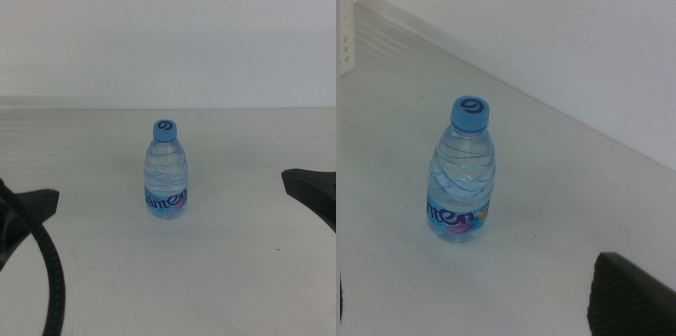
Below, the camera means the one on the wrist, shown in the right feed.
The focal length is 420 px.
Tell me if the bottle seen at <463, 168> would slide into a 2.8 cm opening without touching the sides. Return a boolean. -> false
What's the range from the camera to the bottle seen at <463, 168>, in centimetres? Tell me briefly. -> Close to 36.1 cm.
